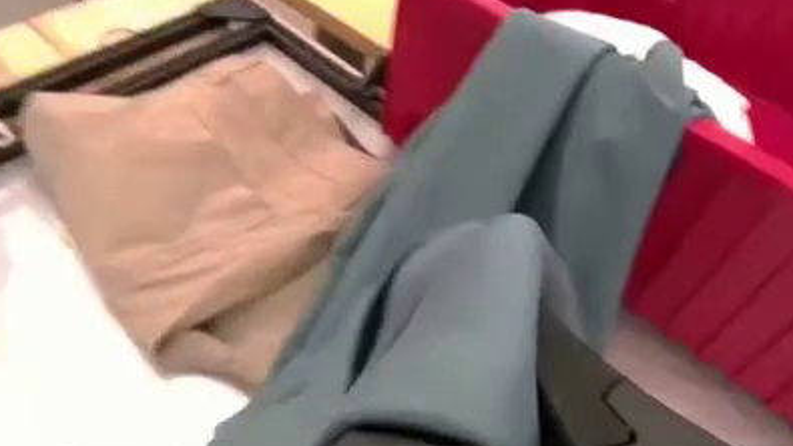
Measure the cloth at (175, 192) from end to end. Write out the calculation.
True span: about 27.0 cm
Opposite edges: (25, 104), (307, 270)
Span in the image = sqrt((307 - 25)^2 + (270 - 104)^2) = 327 px
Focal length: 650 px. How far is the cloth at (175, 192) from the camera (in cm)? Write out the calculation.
Distance = focal length * true span / span in the image = 650 * 27.0 / 327 = 53.7 cm
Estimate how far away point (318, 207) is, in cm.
54.5
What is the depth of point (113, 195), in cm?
50.7
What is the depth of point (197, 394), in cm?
46.3
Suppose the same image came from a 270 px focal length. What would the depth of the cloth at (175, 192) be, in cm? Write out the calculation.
Distance = focal length * true span / span in the image = 270 * 27.0 / 327 = 22.3 cm
